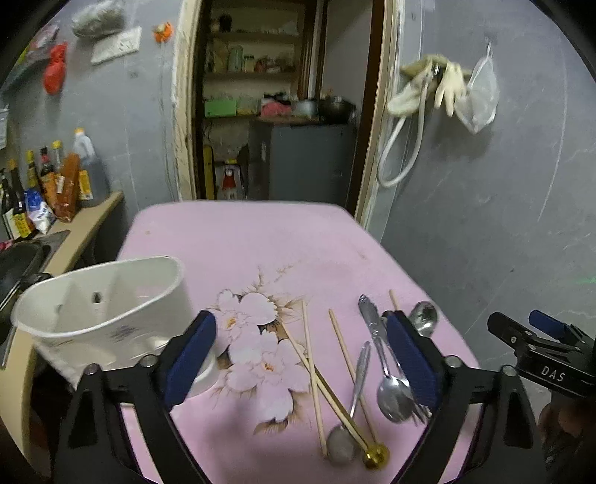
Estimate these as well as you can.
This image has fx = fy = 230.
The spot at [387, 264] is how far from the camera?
36.6 centimetres
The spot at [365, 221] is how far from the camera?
99.4 centimetres
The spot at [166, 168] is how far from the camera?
60.7 centimetres
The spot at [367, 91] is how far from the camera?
74.2 centimetres
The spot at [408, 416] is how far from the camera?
17.0 centimetres
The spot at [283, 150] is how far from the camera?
104.0 centimetres
